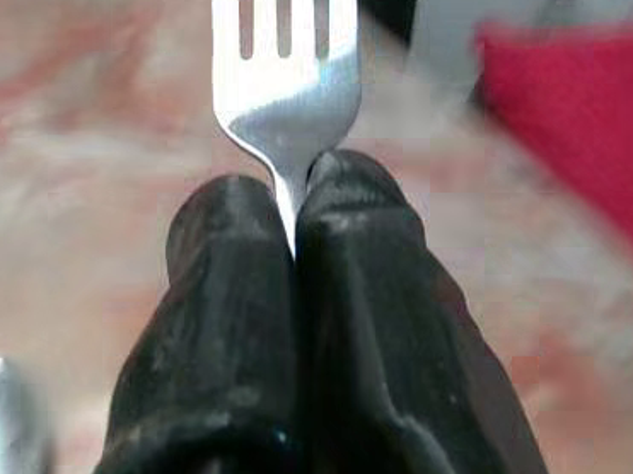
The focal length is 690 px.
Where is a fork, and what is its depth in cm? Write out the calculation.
Location: (287, 108)
Endpoints: (214, 61), (359, 58)
Size in pixels = √((359 - 214)² + (61 - 58)²) = 145 px
Real size ≈ 2.3 cm
Distance = focal length × real size / size in pixels = 690 × 2.3 / 145 = 10.9 cm
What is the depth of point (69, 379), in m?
0.240
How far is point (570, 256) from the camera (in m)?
0.304
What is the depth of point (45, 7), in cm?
53.2
